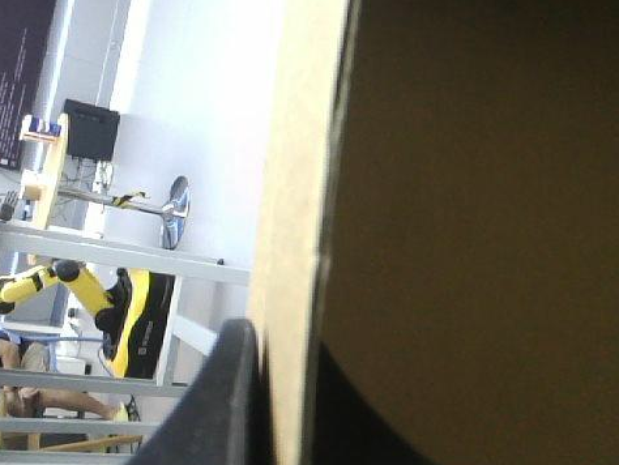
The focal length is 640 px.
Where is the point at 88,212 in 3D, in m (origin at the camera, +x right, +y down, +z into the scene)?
(-1.730, -0.157, 4.948)

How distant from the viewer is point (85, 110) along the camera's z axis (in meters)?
4.93

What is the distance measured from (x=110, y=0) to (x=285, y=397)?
214.74 inches

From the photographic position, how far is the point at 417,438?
0.16 metres

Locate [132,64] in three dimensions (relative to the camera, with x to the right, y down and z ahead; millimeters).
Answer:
(-1417, -1347, 5034)

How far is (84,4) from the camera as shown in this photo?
15.973 ft

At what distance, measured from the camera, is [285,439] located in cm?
8.2

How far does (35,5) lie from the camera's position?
471.4 centimetres

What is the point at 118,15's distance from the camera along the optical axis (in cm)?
499.9

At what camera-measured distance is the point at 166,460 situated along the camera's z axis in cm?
7.4

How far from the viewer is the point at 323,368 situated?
0.10 m

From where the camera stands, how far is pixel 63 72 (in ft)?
15.91

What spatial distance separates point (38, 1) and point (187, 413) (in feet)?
17.60

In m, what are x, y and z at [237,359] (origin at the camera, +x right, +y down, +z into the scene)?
(-0.011, 0.019, 0.098)
